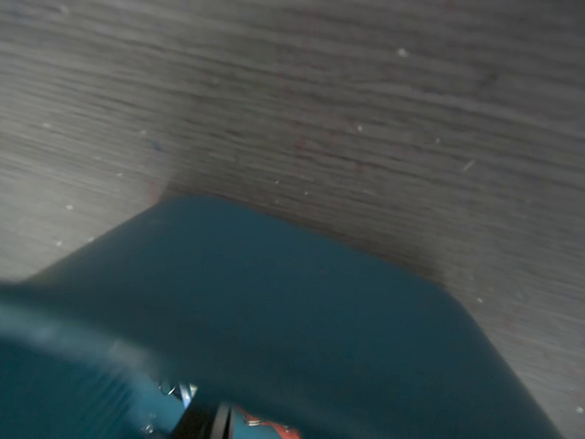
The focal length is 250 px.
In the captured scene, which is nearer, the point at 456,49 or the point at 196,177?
the point at 456,49

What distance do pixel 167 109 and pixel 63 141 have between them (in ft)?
0.165

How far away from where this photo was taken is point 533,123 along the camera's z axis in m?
0.070

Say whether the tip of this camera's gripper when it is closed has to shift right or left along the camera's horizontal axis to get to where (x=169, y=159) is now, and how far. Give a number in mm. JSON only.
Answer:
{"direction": "left", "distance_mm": 39}

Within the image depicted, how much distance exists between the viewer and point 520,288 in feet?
0.303

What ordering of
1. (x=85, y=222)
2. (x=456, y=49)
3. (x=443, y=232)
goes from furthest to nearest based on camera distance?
(x=85, y=222)
(x=443, y=232)
(x=456, y=49)

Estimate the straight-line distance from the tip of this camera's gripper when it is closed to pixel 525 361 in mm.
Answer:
102

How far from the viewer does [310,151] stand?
3.17 inches

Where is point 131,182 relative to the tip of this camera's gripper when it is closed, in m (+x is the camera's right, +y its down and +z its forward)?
(-0.058, -0.065, 0.000)

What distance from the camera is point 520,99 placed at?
0.068m

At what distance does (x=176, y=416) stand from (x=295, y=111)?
0.196 metres

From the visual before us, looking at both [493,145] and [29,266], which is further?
[29,266]

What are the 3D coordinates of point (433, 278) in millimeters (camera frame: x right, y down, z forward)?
(52, 21, 96)

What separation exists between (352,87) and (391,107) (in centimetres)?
1.2

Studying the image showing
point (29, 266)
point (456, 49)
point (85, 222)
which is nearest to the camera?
point (456, 49)

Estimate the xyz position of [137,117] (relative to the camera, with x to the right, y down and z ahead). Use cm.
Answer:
(-5.5, -3.4, 8.3)

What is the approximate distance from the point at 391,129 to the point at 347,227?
3.3 cm

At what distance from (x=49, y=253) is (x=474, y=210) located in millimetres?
194

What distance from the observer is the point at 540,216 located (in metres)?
0.080

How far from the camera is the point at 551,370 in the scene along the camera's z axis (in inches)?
4.22

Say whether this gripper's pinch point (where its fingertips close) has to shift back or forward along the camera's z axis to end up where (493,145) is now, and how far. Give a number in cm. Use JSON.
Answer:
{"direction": "back", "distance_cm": 2.1}

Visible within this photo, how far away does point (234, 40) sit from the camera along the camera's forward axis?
0.069m

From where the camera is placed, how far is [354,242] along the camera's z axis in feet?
0.307

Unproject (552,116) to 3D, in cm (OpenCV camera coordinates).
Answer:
(6.6, -2.5, 6.9)

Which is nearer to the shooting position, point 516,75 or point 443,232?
point 516,75

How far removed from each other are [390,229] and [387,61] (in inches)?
1.90

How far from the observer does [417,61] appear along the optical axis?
67mm
